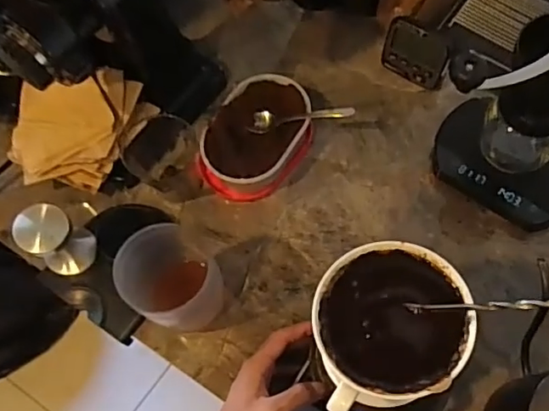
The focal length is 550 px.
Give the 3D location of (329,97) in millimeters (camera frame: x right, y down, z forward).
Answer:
(73, -135, 709)

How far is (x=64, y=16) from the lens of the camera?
0.532 meters

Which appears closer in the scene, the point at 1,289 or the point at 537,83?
the point at 537,83

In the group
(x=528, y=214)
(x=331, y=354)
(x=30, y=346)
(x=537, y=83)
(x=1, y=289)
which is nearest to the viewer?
(x=331, y=354)

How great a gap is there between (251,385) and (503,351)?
27.4 centimetres

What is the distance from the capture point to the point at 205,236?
0.636 meters

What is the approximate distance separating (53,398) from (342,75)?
1283 mm

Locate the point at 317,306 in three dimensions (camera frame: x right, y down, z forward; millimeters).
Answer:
(32, 73, 383)

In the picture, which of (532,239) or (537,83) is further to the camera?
(532,239)

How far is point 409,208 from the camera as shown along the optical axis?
0.634 meters

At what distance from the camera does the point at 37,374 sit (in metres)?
1.554

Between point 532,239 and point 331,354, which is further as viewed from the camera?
point 532,239

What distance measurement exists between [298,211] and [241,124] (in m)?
0.123

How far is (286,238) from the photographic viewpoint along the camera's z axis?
0.633m

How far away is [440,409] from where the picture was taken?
0.526m

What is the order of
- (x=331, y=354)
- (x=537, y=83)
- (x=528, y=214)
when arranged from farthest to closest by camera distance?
(x=528, y=214) > (x=537, y=83) > (x=331, y=354)

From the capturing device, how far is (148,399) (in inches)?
57.82

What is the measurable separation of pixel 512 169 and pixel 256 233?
304mm

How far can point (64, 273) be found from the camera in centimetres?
64.6

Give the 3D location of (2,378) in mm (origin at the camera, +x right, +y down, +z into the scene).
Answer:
(-747, 488, 1574)

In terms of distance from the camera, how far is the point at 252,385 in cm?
48.9

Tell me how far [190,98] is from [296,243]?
230 millimetres

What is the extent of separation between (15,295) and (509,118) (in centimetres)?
129.4
